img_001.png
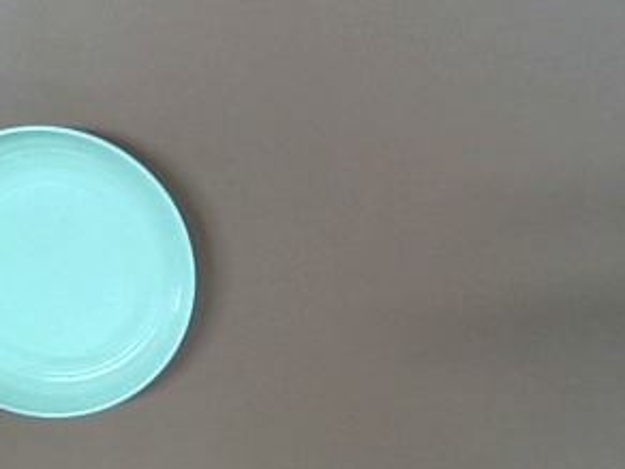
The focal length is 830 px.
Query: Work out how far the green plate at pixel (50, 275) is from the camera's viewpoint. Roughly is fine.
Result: about 55 centimetres
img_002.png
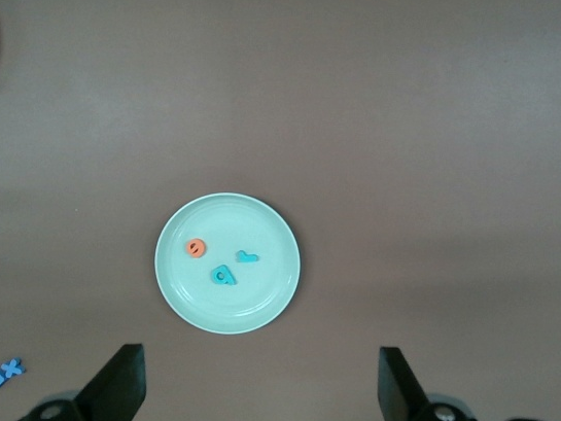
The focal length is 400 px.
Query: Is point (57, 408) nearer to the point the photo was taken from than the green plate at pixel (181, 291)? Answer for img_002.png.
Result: yep
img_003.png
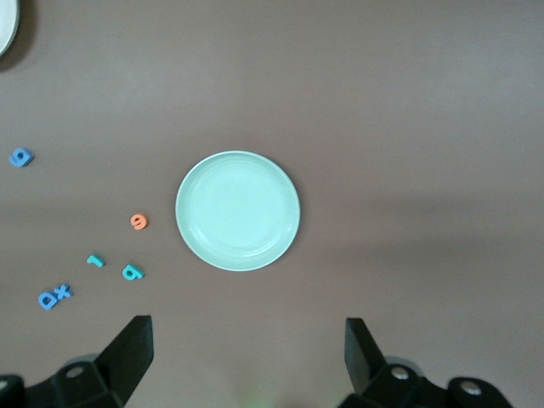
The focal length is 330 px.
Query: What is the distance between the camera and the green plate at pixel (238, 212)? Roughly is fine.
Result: about 55 centimetres
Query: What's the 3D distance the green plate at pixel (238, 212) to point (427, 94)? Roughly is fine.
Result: about 35 centimetres
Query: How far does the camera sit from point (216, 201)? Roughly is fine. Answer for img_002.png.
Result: about 55 centimetres
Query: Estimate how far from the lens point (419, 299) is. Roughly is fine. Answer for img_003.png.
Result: about 58 centimetres
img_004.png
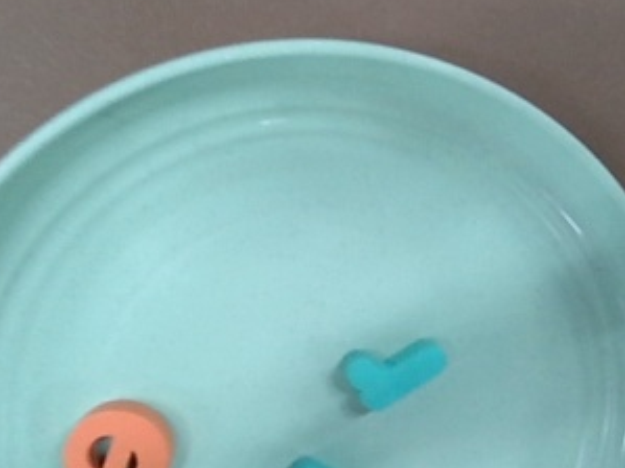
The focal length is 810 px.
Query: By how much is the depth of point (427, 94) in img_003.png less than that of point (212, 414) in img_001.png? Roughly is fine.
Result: 9 centimetres
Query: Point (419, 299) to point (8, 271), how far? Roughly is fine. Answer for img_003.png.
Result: about 74 centimetres
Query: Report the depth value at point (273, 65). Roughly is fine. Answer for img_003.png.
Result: about 50 centimetres
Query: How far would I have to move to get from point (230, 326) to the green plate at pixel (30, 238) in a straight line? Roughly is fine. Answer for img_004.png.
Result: about 5 centimetres
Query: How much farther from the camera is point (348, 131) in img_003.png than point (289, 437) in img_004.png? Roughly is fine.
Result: 30 centimetres
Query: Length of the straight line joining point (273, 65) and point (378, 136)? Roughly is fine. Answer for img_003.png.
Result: about 20 centimetres
